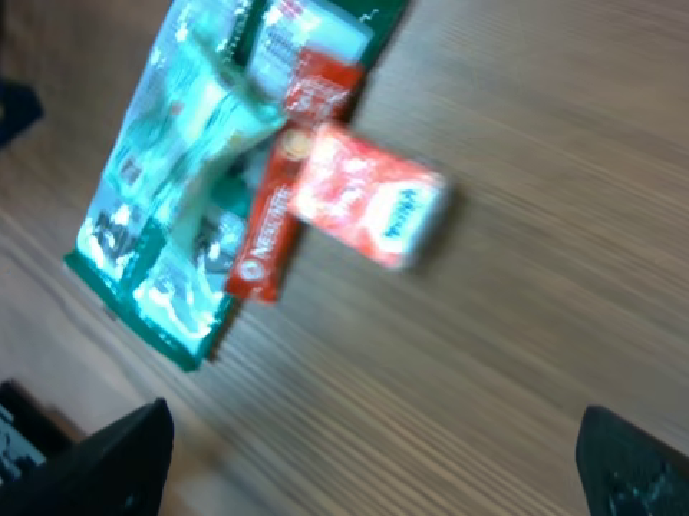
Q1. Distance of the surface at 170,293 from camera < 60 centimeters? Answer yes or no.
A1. Yes

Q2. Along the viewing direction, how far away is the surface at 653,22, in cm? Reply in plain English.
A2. The surface at 653,22 appears at a camera distance of 19.4 centimeters.

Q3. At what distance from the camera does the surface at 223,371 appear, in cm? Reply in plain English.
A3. Relative to the camera, the surface at 223,371 sits at a depth of 33.6 centimeters.

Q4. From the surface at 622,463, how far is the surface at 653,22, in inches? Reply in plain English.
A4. The real-world distance between the surface at 622,463 and the surface at 653,22 is approximately 8.0 inches.

